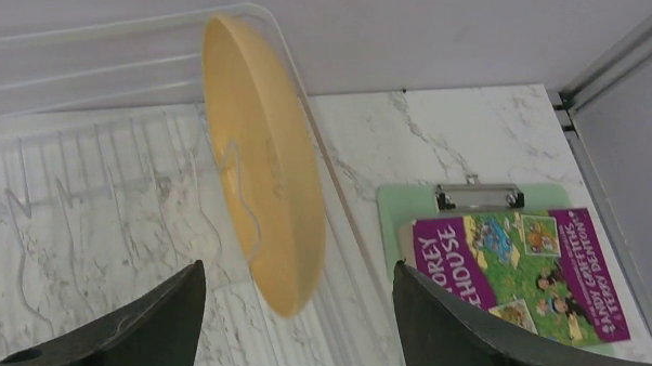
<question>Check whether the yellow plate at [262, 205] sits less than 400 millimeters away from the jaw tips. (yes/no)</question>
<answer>Yes.</answer>
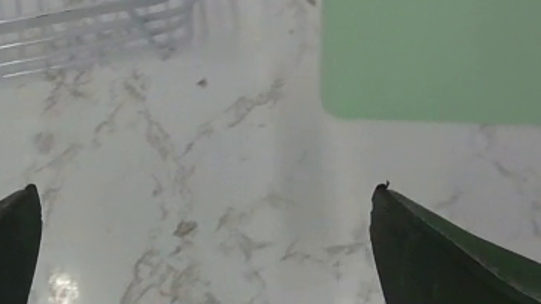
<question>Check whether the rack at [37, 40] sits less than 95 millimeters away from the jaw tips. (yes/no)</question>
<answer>No.</answer>
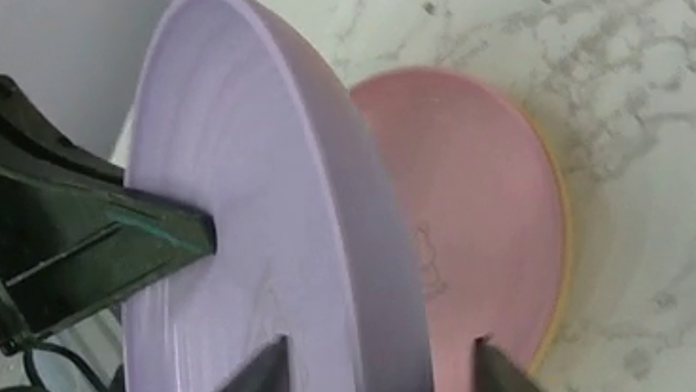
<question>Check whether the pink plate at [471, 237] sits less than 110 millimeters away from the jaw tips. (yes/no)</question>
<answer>No.</answer>
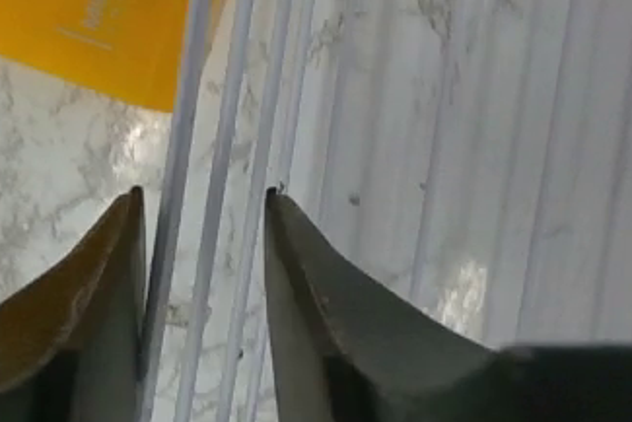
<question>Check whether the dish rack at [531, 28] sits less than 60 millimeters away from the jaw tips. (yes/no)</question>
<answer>No.</answer>
